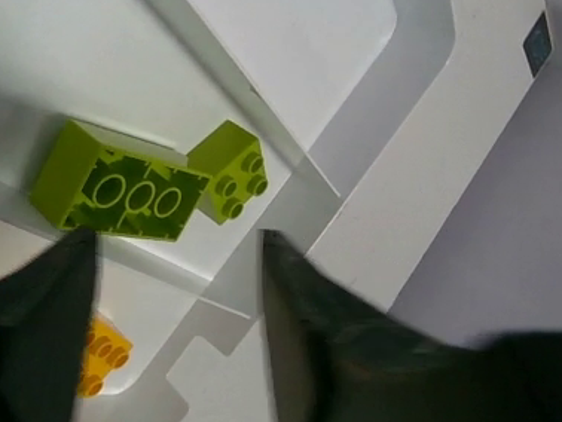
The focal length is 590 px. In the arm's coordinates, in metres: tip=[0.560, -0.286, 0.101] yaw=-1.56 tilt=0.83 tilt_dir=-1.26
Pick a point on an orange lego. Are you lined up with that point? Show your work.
Orange lego: at (107, 346)
Spot straight below the gripper: (26, 133)
Gap right in the image ~ 0.007 m
Gap up in the image ~ -0.105 m
Image right, in the arm's axes = (cos(yaw), sin(yaw)) = (cos(-1.56), sin(-1.56)) = (0.011, -1.000)
Image up, in the arm's axes = (-sin(yaw), cos(yaw)) = (1.000, 0.011)
Move = gap right * image right + gap up * image up = 0.007 * (0.011, -1.000) + (-0.105) * (1.000, 0.011) = (-0.105, -0.008) m
Goal = tip + move = (0.560, -0.286) + (-0.105, -0.008) = (0.455, -0.294) m
Distance to move = sqrt((-0.105)**2 + (-0.008)**2) = 0.105 m
Lined up (within 0.02 m)? 0.105 >= 0.02, so no
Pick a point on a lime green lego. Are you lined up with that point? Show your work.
Lime green lego: at (229, 153)
Spot straight below the gripper: (26, 133)
Gap right in the image ~ 0.079 m
Gap up in the image ~ -0.040 m
Image right, in the arm's axes = (cos(yaw), sin(yaw)) = (cos(-1.56), sin(-1.56)) = (0.011, -1.000)
Image up, in the arm's axes = (-sin(yaw), cos(yaw)) = (1.000, 0.011)
Move = gap right * image right + gap up * image up = 0.079 * (0.011, -1.000) + (-0.040) * (1.000, 0.011) = (-0.039, -0.079) m
Goal = tip + move = (0.560, -0.286) + (-0.039, -0.079) = (0.521, -0.365) m
Distance to move = sqrt((-0.039)**2 + (-0.079)**2) = 0.088 m
Lined up (within 0.02 m)? 0.088 >= 0.02, so no
